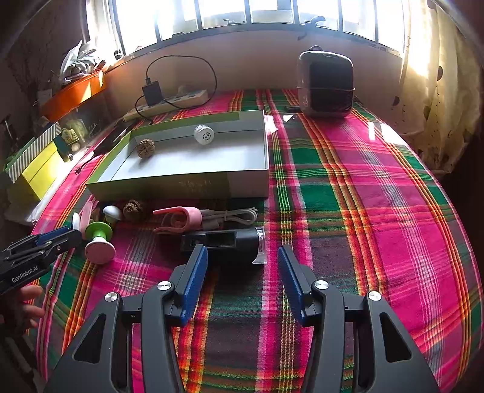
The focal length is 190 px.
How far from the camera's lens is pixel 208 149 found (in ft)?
0.841

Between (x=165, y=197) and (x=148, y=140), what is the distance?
4.90 inches

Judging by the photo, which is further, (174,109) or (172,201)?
(174,109)

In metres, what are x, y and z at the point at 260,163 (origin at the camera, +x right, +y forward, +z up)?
(0.023, 0.221, 0.047)

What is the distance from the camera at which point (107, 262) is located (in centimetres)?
14.9

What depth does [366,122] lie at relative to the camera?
11.85 inches

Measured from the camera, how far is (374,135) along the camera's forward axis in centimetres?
26.0

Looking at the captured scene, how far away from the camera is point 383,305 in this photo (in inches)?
2.10

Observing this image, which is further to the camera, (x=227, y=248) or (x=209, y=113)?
(x=209, y=113)

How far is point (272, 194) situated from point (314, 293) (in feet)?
0.413

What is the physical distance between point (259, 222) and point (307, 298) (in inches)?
3.99

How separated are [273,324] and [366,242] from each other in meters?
0.107

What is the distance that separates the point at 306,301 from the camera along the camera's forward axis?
69mm

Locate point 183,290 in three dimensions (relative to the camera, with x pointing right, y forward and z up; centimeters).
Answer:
(-2.6, 7.5, -3.9)

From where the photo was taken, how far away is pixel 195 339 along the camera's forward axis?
0.103 m

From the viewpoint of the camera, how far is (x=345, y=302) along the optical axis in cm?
6.6
